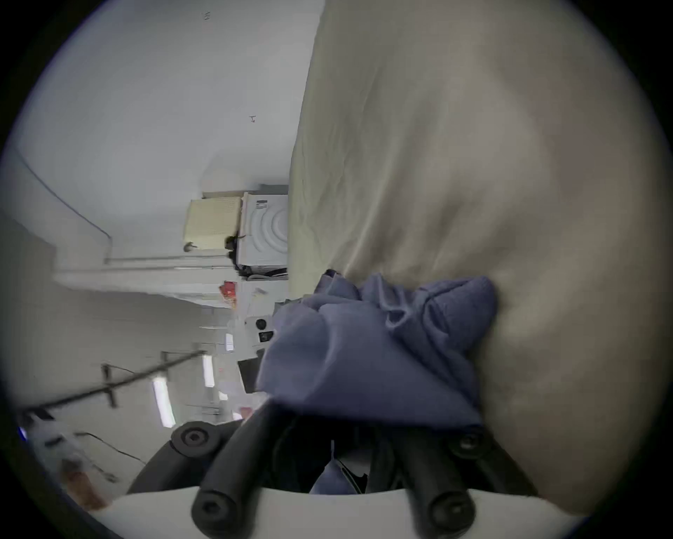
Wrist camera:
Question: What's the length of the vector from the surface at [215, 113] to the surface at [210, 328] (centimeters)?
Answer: 302.0 centimeters

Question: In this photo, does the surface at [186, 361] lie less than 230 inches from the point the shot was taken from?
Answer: yes

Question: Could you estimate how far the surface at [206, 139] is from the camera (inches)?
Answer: 33.2 inches

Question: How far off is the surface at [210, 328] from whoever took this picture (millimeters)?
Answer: 2711 millimeters

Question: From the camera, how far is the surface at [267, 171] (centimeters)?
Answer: 126.9 centimeters

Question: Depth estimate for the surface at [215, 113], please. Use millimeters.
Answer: 694 millimeters

